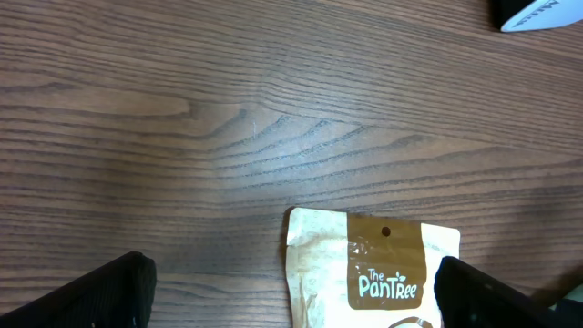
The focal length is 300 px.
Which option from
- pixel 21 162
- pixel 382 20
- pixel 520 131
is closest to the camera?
pixel 21 162

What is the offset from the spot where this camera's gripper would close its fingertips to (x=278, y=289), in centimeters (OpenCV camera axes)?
(-1.0, 6.0, 12.8)

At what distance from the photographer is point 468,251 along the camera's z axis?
0.259 meters

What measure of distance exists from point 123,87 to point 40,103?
51 millimetres

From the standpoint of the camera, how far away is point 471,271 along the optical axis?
8.0 centimetres

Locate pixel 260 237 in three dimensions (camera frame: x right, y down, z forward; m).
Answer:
(-0.023, 0.054, 0.220)

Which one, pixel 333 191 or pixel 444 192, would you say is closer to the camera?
pixel 333 191

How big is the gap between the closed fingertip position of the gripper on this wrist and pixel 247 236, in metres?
0.128

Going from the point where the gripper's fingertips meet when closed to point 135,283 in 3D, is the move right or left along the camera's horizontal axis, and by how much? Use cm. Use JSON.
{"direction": "left", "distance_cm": 4.6}

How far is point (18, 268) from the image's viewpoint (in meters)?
0.187

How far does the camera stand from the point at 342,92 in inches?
9.12

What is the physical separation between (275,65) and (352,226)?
0.438 feet

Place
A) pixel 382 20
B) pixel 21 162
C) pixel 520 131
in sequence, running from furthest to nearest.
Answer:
pixel 520 131, pixel 382 20, pixel 21 162

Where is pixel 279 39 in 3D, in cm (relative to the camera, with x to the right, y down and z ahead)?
(-1.0, -9.3, 22.1)

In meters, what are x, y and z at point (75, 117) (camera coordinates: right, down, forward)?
(-0.143, -0.031, 0.193)

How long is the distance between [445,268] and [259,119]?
0.160 m

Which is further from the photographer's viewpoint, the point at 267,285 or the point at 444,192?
the point at 444,192

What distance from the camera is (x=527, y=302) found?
6.4 cm

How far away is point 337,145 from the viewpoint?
9.11 inches

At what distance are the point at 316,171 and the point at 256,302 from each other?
0.107 m

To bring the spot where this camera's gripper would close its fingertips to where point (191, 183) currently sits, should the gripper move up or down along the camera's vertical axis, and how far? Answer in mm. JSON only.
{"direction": "up", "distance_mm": 20}

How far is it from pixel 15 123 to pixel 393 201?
0.889ft

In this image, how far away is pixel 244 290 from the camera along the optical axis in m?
0.218

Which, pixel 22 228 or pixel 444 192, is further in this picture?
pixel 444 192

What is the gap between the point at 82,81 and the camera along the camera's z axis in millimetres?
194

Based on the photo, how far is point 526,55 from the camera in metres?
0.268

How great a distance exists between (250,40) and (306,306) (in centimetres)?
19.7
